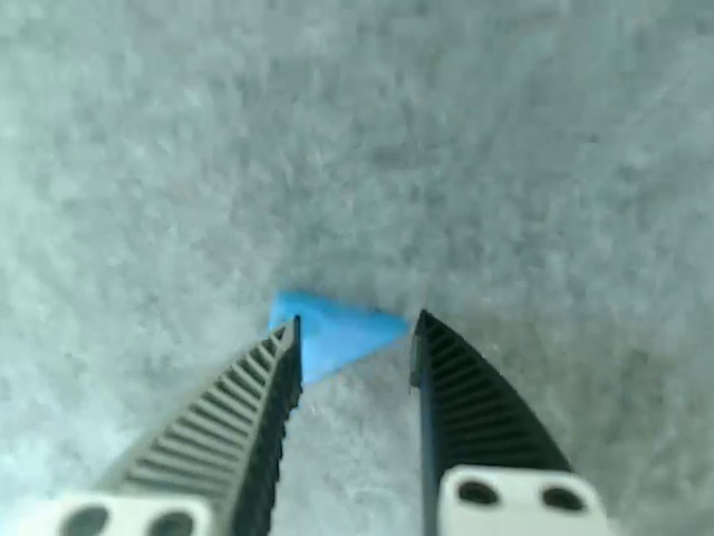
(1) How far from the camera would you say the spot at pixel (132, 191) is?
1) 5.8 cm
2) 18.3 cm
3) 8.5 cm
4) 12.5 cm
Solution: 4) 12.5 cm
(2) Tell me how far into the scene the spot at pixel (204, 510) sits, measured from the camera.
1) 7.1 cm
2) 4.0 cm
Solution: 1) 7.1 cm
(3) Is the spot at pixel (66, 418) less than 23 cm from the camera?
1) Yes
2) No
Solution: 1) Yes
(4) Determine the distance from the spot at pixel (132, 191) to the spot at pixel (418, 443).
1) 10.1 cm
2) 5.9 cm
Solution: 1) 10.1 cm
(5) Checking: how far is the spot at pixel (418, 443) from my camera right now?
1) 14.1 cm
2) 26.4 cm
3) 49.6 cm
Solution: 1) 14.1 cm
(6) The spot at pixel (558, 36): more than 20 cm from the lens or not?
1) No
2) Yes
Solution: 1) No
